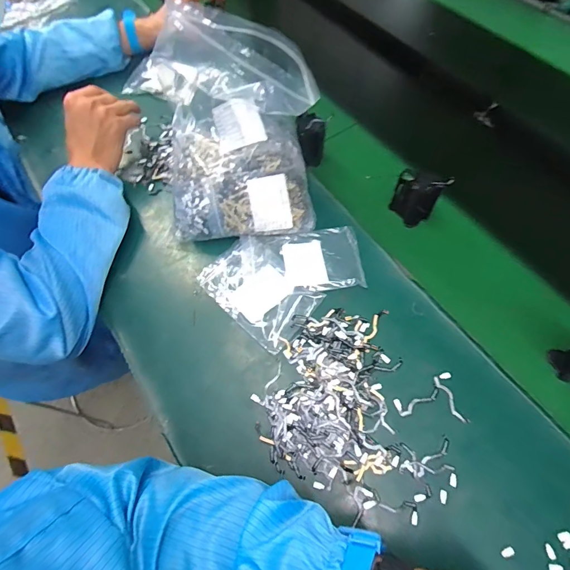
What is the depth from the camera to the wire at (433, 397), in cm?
39.0
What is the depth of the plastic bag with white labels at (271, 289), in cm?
46.2
